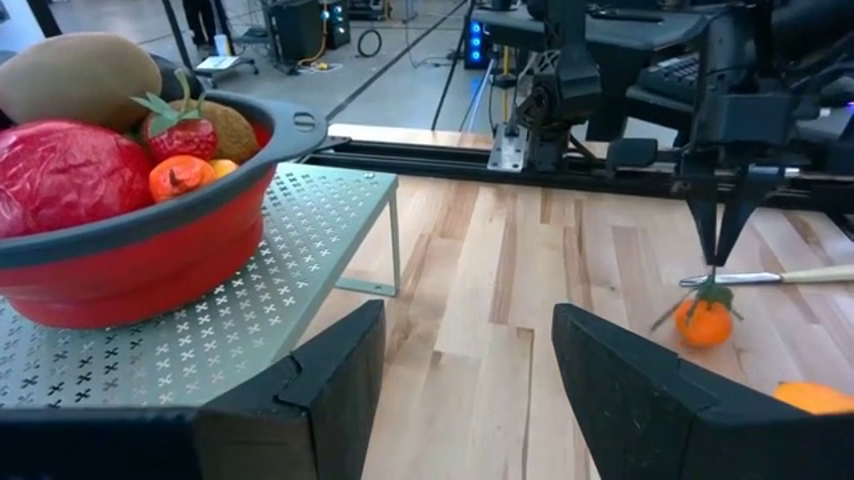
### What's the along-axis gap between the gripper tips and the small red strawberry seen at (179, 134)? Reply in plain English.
In the gripper's forward direction, the gap from the tips to the small red strawberry seen at (179, 134) measures 0.115m.

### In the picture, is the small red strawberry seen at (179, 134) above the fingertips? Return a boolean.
True.

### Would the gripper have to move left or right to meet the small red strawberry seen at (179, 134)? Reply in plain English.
For alignment with the small red strawberry seen at (179, 134), the direction of travel is left.

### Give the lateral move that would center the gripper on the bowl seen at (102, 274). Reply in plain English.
The off-center distance of the bowl seen at (102, 274) from the gripper centerline is 0.156m to the left.

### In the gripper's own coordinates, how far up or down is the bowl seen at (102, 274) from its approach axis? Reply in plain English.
The up/down offset of the bowl seen at (102, 274) from the tool axis, in the gripper's own frame, is 0.022m down.

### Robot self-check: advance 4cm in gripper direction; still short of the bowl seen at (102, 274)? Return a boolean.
True

